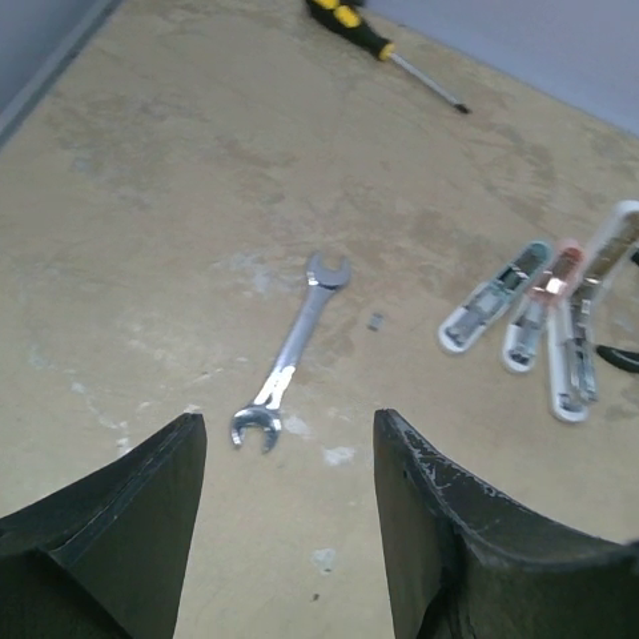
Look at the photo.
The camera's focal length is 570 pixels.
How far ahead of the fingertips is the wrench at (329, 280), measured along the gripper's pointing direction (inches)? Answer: 9.8
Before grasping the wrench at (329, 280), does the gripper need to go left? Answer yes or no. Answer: no
